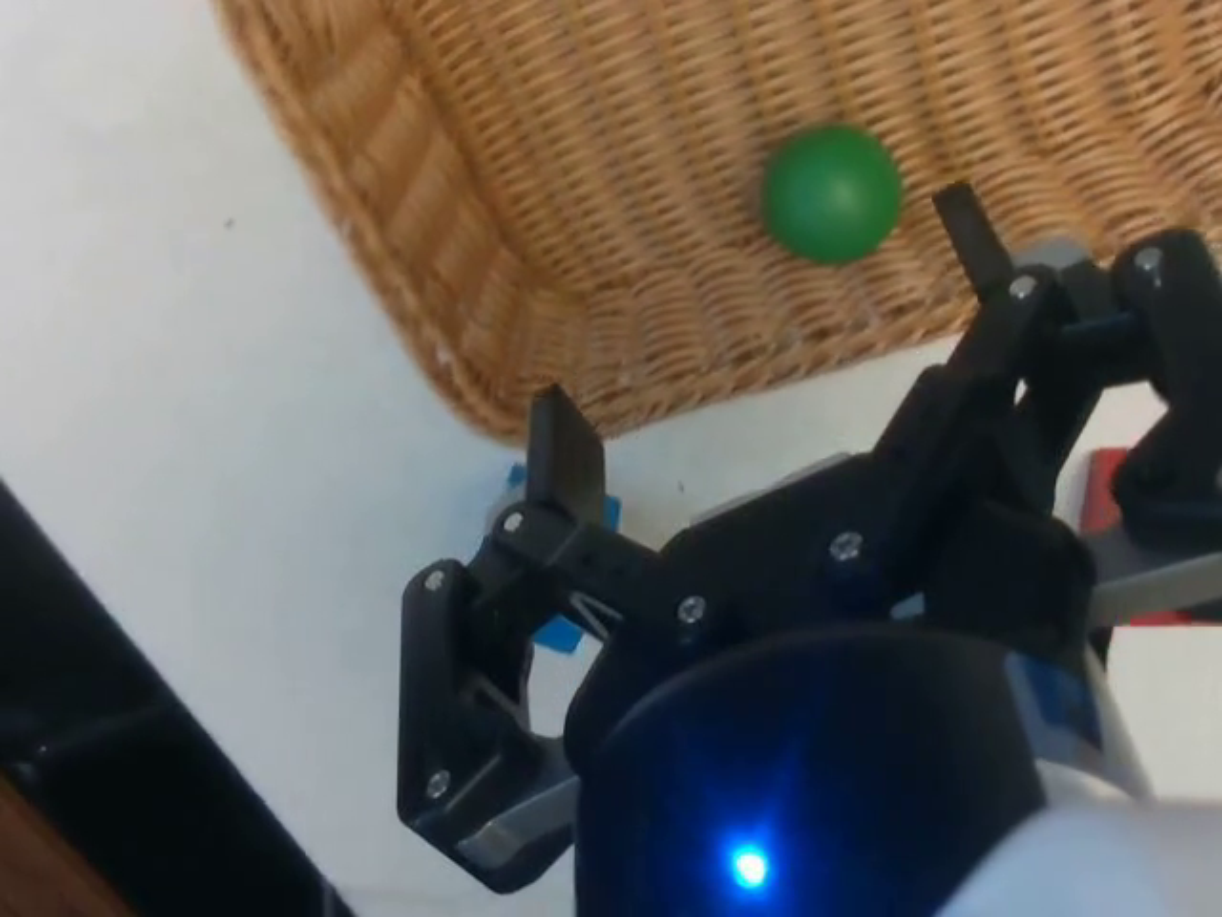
Prompt: Imagine someone sliding the basket at pixel 531,167 over to the green ball at pixel 833,186. Right or left, in the image?
Response: right

Prompt: Is the green ball at pixel 833,186 less broad than 9 cm?
Response: yes

